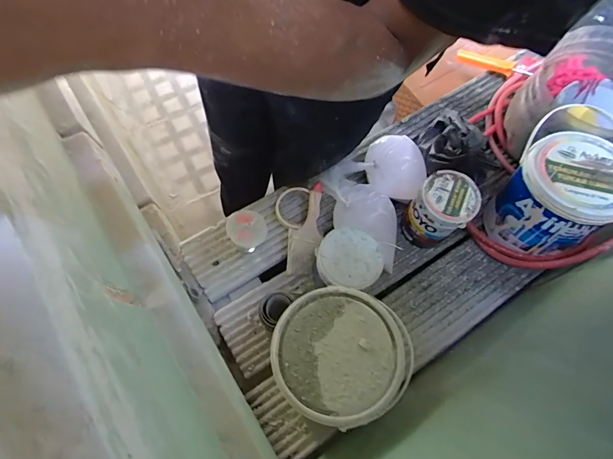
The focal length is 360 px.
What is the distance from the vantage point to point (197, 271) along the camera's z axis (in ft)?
2.419

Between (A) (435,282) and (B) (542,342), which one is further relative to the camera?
(A) (435,282)

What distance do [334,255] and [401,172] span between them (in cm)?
26.4

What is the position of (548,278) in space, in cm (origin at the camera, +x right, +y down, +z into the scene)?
(45.2, 9.1, 66.8)

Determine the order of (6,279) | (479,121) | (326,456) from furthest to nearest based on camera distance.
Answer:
(479,121) → (326,456) → (6,279)

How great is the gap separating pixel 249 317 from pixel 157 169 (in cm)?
94.4

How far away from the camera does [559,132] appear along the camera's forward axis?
63.4 centimetres

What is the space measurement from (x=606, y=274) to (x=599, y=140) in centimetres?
26.3

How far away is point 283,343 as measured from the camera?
50.1cm

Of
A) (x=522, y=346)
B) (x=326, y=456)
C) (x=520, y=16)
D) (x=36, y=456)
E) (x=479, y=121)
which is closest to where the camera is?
(x=36, y=456)

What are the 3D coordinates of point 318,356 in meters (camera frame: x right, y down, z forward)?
(0.016, 0.173, 0.486)

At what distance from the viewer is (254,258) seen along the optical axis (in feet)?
2.461

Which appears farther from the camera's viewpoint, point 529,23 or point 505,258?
point 505,258

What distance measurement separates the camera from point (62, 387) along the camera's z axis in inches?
6.32

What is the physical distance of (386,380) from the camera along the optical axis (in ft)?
1.537

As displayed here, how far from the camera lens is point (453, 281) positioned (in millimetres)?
743

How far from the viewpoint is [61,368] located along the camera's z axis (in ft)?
0.536

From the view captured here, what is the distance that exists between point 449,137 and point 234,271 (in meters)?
0.499

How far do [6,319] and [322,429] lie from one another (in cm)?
55.3

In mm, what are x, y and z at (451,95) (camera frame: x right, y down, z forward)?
(366, -338, 902)

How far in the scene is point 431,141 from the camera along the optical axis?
2.515ft

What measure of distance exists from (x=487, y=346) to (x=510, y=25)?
514mm

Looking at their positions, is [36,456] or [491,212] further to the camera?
[491,212]
